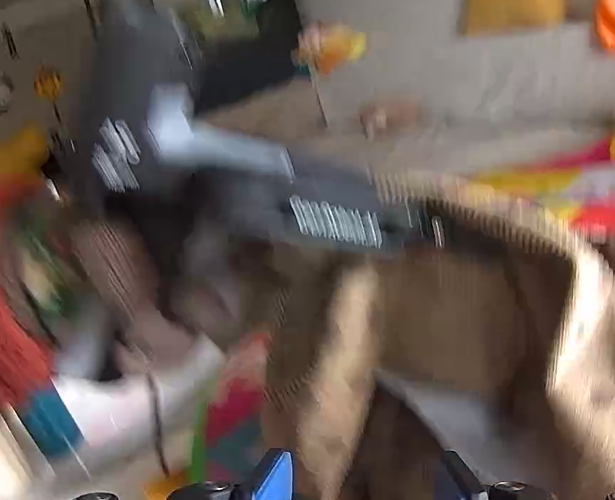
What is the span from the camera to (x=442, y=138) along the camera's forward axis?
1.319m

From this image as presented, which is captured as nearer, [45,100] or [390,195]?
[390,195]

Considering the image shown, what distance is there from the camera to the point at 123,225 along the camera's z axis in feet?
0.638

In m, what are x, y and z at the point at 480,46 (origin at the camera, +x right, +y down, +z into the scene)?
(0.505, -0.636, 1.482)

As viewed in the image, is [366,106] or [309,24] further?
[309,24]

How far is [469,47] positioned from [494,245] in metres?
1.536

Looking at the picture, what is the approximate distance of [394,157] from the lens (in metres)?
1.260

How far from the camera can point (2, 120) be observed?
3.853m

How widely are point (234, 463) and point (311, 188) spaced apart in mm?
200

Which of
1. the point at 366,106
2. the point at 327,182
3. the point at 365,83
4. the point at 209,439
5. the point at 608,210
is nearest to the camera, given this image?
the point at 327,182

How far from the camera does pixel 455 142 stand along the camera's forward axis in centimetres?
126.6

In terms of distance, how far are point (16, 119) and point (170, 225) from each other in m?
4.558

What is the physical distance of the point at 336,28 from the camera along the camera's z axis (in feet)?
7.337

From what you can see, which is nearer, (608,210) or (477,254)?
(477,254)

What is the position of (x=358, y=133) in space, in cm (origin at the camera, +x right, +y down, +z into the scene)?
(15.4, -37.1, 165.6)

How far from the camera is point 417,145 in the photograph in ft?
4.387

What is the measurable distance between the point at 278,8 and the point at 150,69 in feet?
8.784

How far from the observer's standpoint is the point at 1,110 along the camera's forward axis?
383.7 centimetres

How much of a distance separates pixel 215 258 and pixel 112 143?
58 mm

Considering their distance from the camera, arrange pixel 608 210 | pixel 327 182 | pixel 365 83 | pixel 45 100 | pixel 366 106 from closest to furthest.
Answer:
pixel 327 182, pixel 608 210, pixel 366 106, pixel 365 83, pixel 45 100

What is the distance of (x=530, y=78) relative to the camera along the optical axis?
4.316 feet

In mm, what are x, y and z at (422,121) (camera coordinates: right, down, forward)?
(351, -412, 1622)

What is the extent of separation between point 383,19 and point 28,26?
325.9 cm
